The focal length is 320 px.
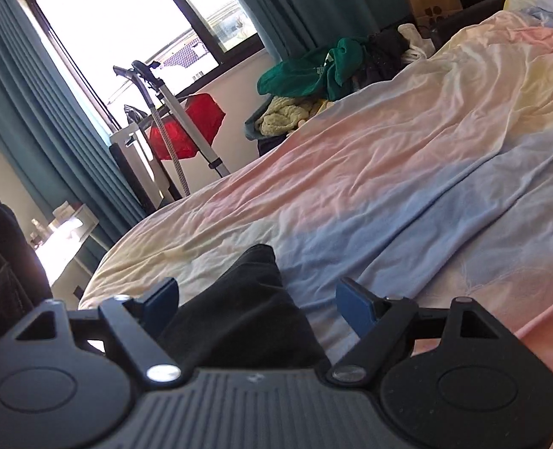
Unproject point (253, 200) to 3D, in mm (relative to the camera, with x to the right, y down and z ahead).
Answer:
(-44, -47, 609)

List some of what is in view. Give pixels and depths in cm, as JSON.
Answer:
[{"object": "paper bag", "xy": [434, 5], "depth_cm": 124.5}, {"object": "pastel sheet", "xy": [402, 182], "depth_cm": 41.7}]

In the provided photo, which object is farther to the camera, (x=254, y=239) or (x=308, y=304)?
(x=254, y=239)

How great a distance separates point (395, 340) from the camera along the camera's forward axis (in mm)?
73

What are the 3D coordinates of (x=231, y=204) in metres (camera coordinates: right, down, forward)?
(-0.093, -0.041, 0.652)

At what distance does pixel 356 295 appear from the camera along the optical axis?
0.11 metres

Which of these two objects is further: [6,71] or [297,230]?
[6,71]

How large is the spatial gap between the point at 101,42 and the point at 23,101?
0.69m

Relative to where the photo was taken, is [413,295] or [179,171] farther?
[179,171]

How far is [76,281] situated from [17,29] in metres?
1.87

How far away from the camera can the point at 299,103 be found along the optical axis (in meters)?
1.53

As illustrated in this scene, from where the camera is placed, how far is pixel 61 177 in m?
1.82

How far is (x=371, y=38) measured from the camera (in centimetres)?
126.4

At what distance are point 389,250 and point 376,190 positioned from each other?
0.420ft

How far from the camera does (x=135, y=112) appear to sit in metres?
1.91

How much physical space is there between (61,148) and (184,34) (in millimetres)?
1109

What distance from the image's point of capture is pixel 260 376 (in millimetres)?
58

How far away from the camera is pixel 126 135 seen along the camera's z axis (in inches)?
46.55
